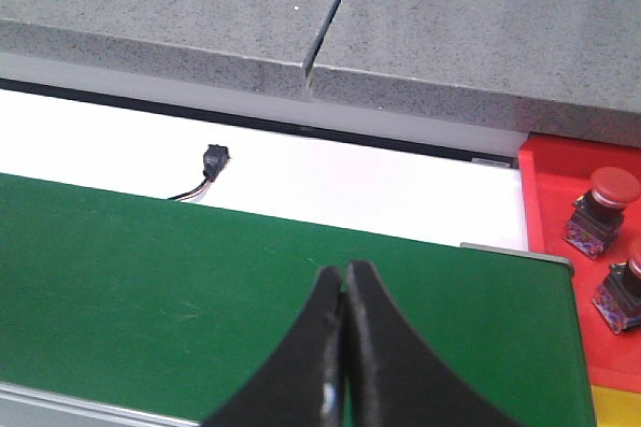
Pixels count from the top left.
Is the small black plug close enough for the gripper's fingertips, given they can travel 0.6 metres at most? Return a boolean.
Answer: True
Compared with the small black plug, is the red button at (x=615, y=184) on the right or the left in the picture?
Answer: Right
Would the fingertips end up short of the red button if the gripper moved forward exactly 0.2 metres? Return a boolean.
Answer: True
